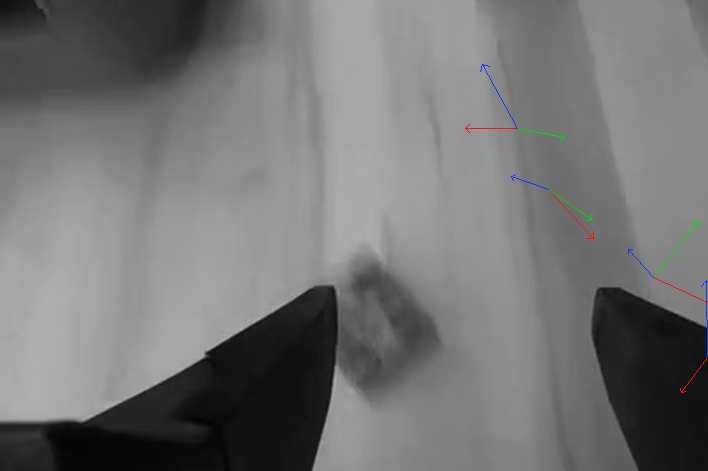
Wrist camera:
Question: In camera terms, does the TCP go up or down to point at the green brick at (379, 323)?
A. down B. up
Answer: A.

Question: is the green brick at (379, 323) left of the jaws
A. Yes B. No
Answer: A.

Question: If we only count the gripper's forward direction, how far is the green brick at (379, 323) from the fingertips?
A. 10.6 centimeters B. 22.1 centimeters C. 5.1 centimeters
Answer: C.

